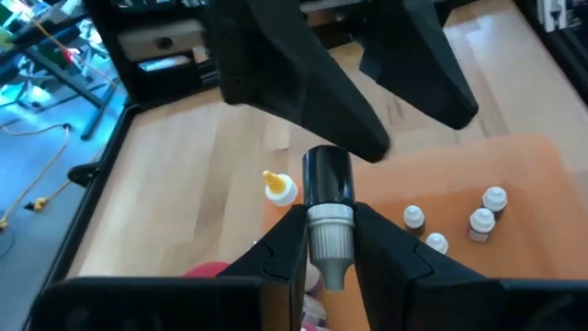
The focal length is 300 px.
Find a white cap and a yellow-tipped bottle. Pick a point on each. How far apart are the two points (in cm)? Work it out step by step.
White cap: pixel (494, 196), depth: about 24.8 cm
Yellow-tipped bottle: pixel (280, 187), depth: about 26.7 cm
Difference in the image plane: about 18.1 cm
Depth difference = 26.7 - 24.8 = 1.9 cm
Distance = sqrt(difference in the image plane^2 + depth difference^2) = sqrt(18.1^2 + 1.9^2) = 18.2 cm
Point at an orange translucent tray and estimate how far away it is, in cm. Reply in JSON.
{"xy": [439, 178], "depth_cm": 32.1}
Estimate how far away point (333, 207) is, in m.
0.10
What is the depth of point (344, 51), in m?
0.49
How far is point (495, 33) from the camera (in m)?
0.40
